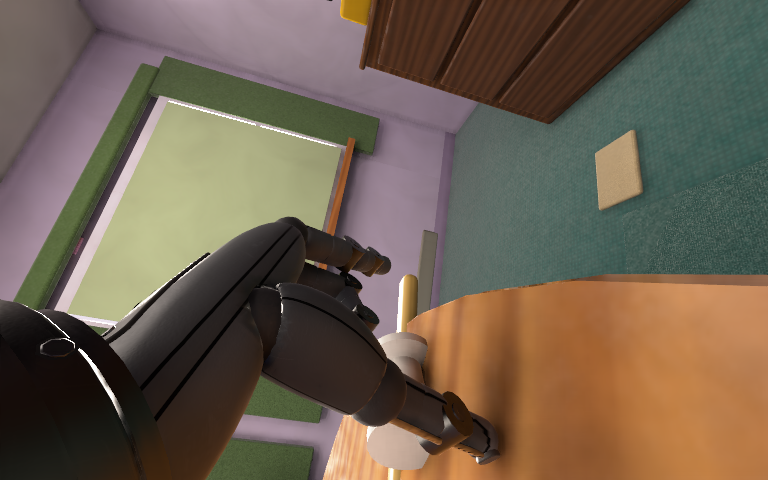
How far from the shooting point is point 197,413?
5.4 centimetres

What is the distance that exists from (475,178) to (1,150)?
275.3 cm

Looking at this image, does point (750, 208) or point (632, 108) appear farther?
point (632, 108)

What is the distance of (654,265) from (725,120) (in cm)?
36.5

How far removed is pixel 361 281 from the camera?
213.3 centimetres

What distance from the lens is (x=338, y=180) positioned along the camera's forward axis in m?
2.243

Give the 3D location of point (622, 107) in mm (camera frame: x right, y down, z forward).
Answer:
(776, -431, 1039)

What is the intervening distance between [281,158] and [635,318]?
2302 millimetres

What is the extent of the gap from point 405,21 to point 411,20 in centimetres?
2.0

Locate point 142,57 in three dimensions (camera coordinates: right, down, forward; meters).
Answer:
(-1.695, -1.281, 2.241)

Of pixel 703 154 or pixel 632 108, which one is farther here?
pixel 632 108

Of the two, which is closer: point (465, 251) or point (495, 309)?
point (495, 309)

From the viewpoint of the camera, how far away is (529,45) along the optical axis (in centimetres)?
105.4

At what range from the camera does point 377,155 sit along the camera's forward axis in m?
2.443

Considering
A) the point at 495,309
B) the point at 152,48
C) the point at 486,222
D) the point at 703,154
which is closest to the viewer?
the point at 495,309

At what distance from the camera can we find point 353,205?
89.72 inches

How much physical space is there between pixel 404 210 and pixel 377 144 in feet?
1.871

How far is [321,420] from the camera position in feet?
6.055

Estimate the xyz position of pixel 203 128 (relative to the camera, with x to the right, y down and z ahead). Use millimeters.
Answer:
(-1192, -736, 2108)

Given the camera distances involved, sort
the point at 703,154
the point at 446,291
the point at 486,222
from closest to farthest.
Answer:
the point at 703,154
the point at 486,222
the point at 446,291

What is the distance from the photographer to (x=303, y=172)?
2.179 meters

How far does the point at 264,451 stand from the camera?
168.3 centimetres

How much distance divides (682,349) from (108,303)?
227.0 cm
